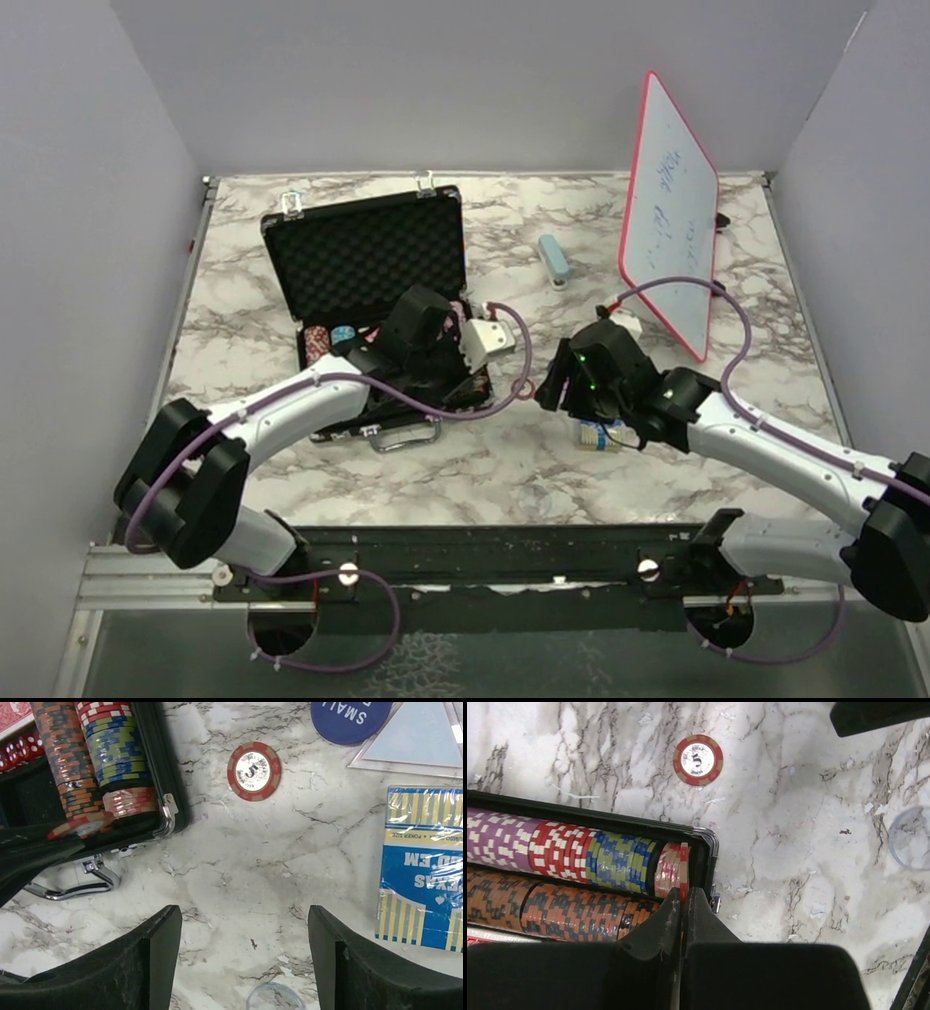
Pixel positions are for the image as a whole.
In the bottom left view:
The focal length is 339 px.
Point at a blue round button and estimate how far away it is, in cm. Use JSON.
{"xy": [352, 707], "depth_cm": 19.3}
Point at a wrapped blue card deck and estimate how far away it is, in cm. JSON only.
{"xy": [451, 869], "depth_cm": 17.9}
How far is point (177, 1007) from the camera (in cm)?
32.1
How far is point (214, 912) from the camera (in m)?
0.277
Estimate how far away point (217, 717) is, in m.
0.236
